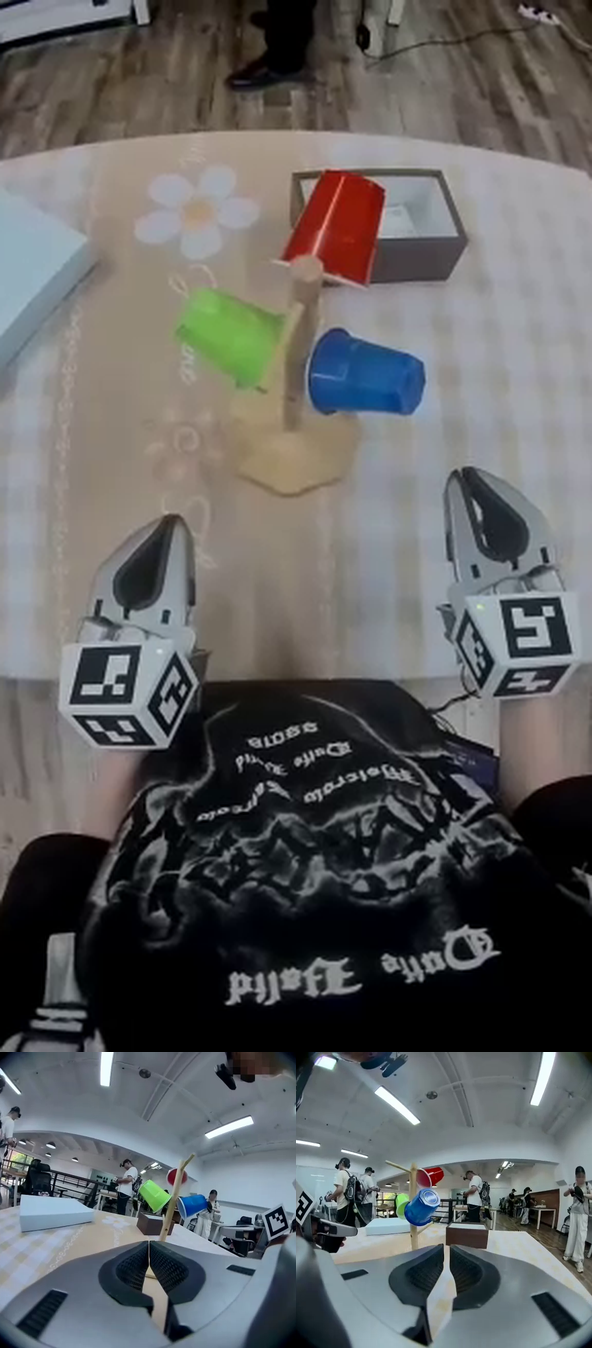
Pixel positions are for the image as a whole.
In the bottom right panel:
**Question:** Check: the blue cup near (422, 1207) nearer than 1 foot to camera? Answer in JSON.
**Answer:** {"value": true}

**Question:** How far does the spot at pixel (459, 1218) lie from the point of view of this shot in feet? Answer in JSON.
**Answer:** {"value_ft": 10.6}

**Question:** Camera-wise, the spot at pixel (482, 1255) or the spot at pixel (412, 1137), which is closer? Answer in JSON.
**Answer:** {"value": "spot at pixel (482, 1255)"}

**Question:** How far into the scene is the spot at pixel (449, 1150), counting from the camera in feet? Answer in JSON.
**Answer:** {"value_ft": 9.2}

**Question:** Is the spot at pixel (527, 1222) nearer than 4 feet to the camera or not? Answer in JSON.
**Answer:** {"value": false}

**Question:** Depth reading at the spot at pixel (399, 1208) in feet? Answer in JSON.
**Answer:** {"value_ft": 0.8}

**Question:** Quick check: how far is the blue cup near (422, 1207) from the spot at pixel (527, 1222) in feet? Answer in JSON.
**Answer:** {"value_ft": 15.9}

